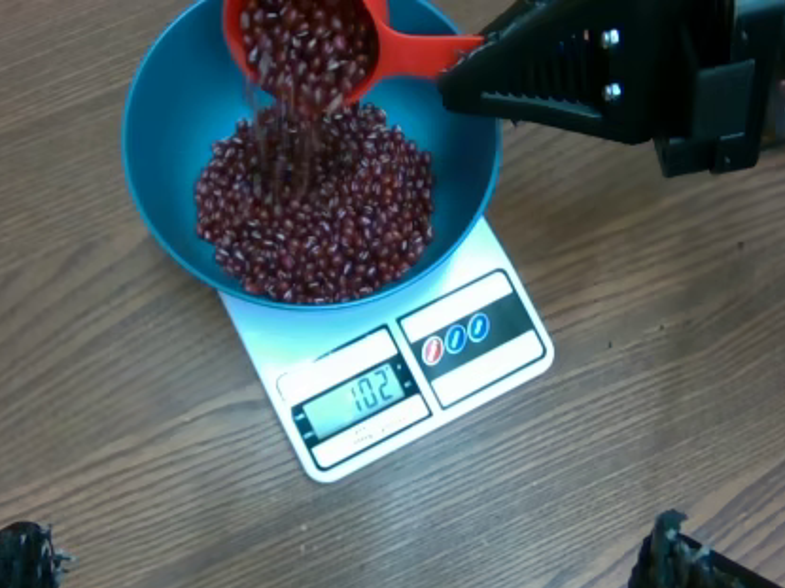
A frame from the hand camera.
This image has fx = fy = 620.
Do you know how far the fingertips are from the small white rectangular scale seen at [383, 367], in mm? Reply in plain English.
The straight-line distance between the gripper tips and the small white rectangular scale seen at [383, 367] is 240 mm.
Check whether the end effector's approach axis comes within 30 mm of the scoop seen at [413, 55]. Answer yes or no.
no
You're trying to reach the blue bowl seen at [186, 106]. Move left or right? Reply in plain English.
From the hand's current position, the blue bowl seen at [186, 106] is to the left.
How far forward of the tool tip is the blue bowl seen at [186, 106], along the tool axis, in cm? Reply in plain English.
Ignoring sideways offset, the blue bowl seen at [186, 106] is ahead of the fingertips along the gripper's pointing direction by 25.9 cm.
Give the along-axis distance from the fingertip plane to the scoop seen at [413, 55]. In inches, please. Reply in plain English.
Along the gripper's pointing direction, the scoop seen at [413, 55] lies ahead of the fingertips by 7.5 in.
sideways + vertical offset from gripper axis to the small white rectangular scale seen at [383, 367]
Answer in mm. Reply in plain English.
To center the small white rectangular scale seen at [383, 367] on the tool axis, the gripper moves 16 mm right and 87 mm down.
